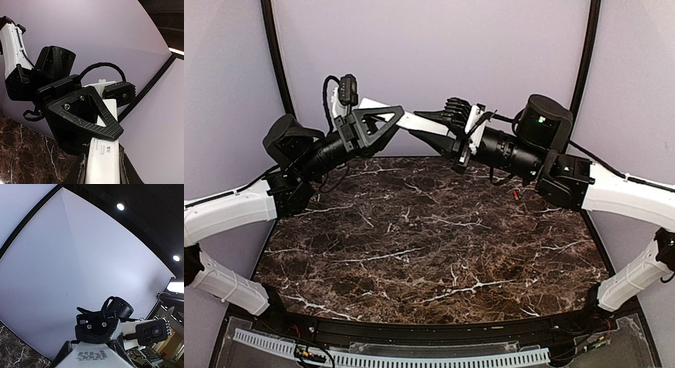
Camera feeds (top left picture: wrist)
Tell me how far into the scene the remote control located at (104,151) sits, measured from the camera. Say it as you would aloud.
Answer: Ten centimetres.
